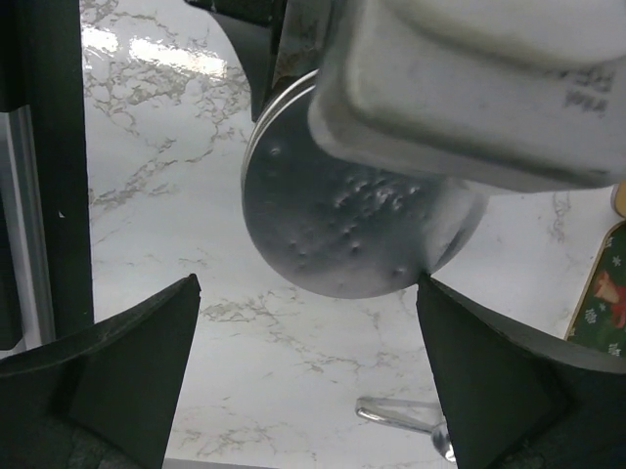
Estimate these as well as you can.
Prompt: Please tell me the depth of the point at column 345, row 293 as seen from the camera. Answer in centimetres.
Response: roughly 14.6 cm

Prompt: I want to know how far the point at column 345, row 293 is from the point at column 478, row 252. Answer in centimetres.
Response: roughly 15.5 cm

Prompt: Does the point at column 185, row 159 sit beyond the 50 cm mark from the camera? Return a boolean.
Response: false

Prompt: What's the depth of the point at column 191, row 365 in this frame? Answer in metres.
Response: roughly 0.303 m

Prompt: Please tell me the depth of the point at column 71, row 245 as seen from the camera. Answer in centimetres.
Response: roughly 26.1 cm

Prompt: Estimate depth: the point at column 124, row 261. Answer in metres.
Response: roughly 0.254 m

